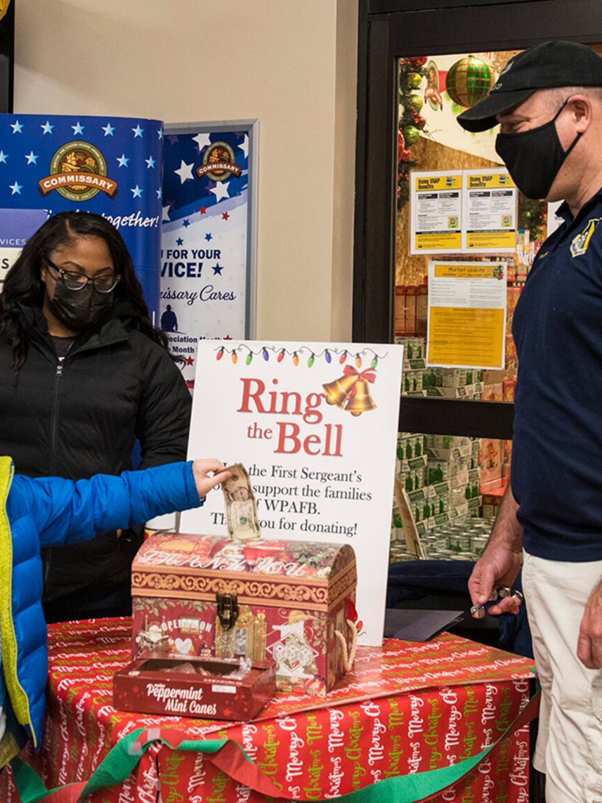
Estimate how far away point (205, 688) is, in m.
1.76
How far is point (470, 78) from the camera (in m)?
3.10
